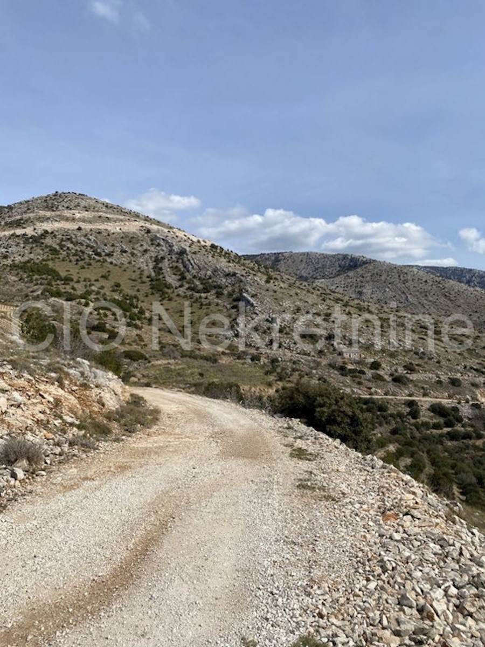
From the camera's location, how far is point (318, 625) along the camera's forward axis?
6.14 meters

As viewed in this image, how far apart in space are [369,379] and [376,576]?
119 ft

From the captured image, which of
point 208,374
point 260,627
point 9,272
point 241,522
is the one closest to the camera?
point 260,627

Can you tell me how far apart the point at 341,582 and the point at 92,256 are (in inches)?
2851

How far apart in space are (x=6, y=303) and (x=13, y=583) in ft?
135

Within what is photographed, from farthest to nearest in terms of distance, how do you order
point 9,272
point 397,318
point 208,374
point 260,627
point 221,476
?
point 397,318 → point 9,272 → point 208,374 → point 221,476 → point 260,627

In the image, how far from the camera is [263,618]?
20.5 ft

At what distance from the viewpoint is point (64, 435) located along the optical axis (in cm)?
1317

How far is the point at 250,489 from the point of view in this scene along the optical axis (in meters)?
11.5

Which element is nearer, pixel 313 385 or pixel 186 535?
pixel 186 535

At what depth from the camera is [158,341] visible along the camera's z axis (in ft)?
143

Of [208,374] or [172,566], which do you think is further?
[208,374]

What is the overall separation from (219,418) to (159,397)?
5700 millimetres

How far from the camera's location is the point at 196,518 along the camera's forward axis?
9336 millimetres

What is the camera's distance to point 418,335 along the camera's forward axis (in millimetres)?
61312

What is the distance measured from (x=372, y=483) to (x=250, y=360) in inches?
1156

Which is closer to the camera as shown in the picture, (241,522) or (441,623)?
(441,623)

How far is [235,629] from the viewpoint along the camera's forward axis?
5980mm

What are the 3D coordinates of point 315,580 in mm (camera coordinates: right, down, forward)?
(1194, 4198, 7219)

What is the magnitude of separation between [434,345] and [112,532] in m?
56.6

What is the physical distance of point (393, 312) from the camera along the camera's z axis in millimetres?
74250

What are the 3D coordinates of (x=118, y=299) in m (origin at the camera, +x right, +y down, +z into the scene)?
(-15.42, -2.98, 54.81)

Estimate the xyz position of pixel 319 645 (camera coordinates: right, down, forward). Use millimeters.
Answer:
(998, 4178, 5738)
